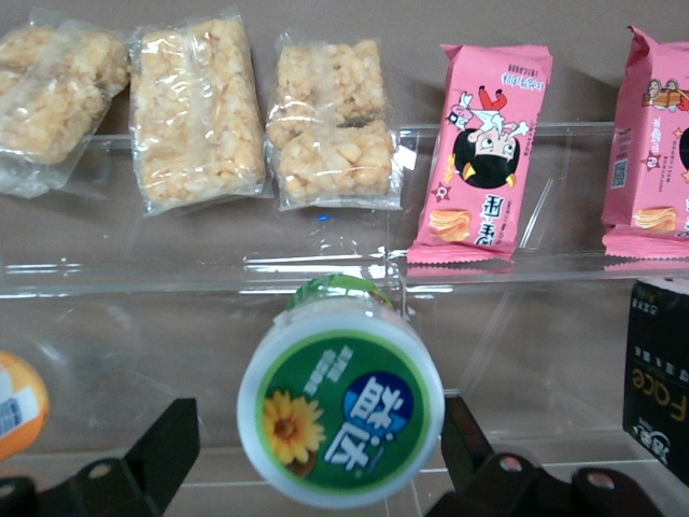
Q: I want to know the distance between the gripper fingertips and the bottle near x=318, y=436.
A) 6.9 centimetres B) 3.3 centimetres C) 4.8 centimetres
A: C
